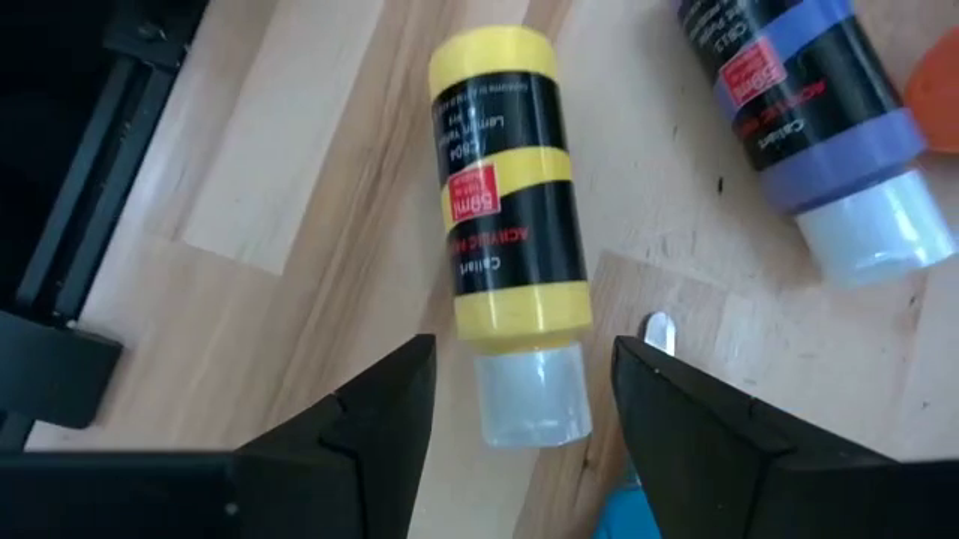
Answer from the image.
State the up/down offset of the blue paint bottle seen at [811, 111] from the gripper's pointing line in the gripper's own frame.
A: up 5.1 centimetres
B: down 5.1 centimetres
A
Along the hand's own axes, what displacement gets it to the yellow paint bottle seen at [502, 210]?
A: left 0.5 centimetres, then up 3.0 centimetres, then forward 1.3 centimetres
B: left 0.5 centimetres, then down 3.0 centimetres, then forward 1.3 centimetres
A
Along the approach axis only, how far from the fingertips to the blue paint bottle seen at [811, 111]?
A: 2.3 centimetres
B: 5.4 centimetres
C: 3.5 centimetres
D: 8.2 centimetres
A
left or right to line up w/ the blue paint bottle seen at [811, 111]?
A: left
B: right
B
